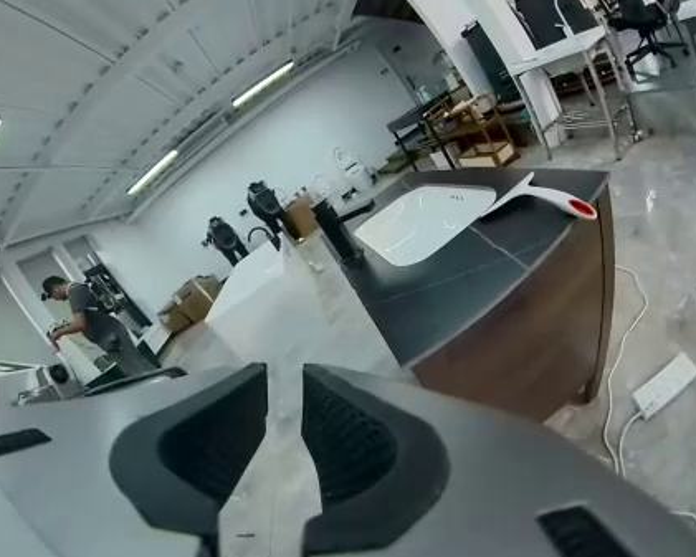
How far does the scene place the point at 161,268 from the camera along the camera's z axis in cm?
434.1

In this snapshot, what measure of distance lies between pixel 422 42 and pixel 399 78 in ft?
3.050

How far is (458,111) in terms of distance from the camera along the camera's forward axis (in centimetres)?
217.4

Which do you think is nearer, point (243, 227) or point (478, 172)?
point (478, 172)

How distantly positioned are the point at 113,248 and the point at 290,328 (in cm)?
438.4

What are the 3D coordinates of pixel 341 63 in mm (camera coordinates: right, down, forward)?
(92, -4206, 3945)

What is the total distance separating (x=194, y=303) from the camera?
3739 mm

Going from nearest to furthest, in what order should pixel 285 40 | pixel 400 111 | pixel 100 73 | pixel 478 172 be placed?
pixel 478 172
pixel 100 73
pixel 285 40
pixel 400 111

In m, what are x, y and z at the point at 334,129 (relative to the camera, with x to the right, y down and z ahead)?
(-0.154, -2.906, 4.421)

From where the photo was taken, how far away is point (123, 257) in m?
3.581

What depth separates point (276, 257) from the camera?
2.025m

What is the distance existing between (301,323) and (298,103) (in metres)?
4.341

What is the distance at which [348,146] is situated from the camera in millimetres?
4602

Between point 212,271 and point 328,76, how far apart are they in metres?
4.733

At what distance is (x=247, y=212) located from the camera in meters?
4.562

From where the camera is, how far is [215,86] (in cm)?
269.8

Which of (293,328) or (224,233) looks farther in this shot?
(224,233)

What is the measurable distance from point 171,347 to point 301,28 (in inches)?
225.64

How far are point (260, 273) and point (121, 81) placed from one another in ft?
7.254

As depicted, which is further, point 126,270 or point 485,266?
point 126,270

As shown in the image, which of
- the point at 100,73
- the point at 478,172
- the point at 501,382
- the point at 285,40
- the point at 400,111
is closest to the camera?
the point at 501,382

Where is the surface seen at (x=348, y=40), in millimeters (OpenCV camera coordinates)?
(269, -4499, 3610)

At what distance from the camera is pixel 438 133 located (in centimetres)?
288.4
